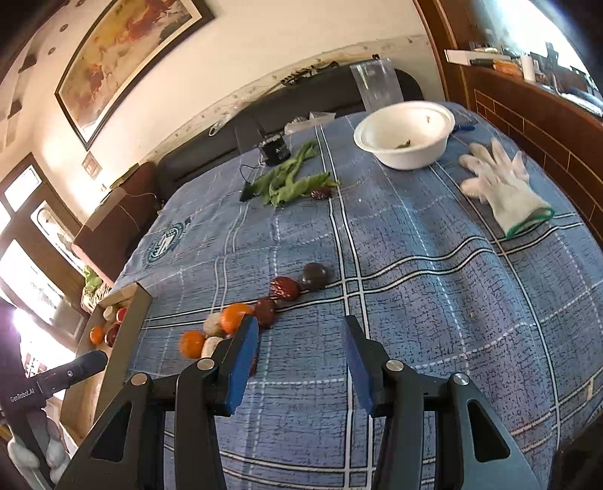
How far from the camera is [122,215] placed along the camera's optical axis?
1337 mm

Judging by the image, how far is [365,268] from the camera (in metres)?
0.21

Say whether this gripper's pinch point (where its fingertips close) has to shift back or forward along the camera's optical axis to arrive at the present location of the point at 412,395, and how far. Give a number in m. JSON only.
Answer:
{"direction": "back", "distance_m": 0.071}

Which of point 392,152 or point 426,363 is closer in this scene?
point 426,363

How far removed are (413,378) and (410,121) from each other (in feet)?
1.21

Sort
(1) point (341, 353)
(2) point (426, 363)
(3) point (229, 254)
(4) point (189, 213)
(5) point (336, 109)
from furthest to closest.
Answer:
(5) point (336, 109) > (4) point (189, 213) > (3) point (229, 254) > (1) point (341, 353) > (2) point (426, 363)

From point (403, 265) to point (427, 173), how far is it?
0.514ft

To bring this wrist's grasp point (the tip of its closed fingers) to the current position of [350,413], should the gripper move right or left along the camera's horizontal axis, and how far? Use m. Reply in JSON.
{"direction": "right", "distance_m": 0.035}

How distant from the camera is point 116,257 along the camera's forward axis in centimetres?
128.8

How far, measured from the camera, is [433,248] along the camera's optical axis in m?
0.19

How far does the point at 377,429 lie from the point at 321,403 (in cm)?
4.6

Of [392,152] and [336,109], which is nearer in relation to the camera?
[392,152]

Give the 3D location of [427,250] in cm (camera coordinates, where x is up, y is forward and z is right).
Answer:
(0.8, 18.6, 11.7)

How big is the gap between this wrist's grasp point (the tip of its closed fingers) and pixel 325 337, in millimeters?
61

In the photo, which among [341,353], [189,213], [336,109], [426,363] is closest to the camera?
[426,363]

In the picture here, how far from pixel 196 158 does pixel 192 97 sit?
496 millimetres

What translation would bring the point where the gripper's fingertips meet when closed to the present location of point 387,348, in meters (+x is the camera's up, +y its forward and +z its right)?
(-0.028, 0.022, 0.064)

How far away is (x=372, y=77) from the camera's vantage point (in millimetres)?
300

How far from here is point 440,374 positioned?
12.2cm

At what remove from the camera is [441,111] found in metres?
0.23

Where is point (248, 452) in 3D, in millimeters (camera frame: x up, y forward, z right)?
(-151, 133, -39)

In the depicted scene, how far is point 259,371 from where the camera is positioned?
0.18 m

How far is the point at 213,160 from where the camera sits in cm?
134.9

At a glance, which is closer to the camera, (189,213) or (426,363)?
(426,363)

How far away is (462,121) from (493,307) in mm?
369

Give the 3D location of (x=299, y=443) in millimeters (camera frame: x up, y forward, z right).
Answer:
(-131, 127, 1)

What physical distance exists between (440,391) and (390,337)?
97 millimetres
